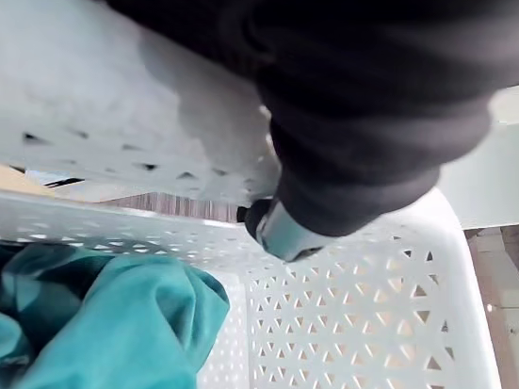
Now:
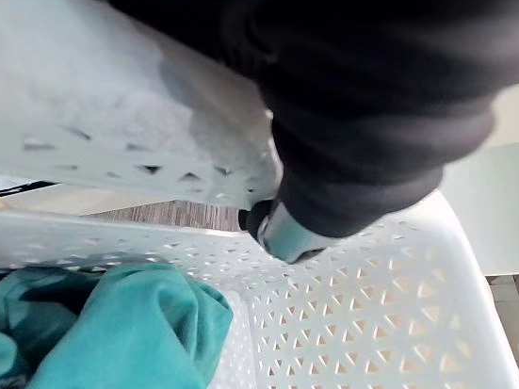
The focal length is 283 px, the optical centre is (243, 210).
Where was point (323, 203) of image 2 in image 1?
on the gripper
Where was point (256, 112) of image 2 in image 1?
moved
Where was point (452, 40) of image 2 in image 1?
on the gripper
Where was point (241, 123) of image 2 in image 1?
moved
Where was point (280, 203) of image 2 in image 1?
on the gripper
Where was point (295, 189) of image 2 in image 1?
on the gripper
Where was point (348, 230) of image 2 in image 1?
on the gripper
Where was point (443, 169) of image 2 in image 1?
on the gripper
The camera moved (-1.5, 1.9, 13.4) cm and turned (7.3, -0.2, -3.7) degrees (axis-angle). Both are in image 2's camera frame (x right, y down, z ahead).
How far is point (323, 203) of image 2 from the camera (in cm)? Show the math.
Match in image 1: it moves with the camera, so can't triangulate
Depth by eye ≈ 6.5 cm
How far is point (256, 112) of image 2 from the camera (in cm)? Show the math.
Match in image 1: it moved, so can't triangulate
Depth by eye ≈ 6.8 cm
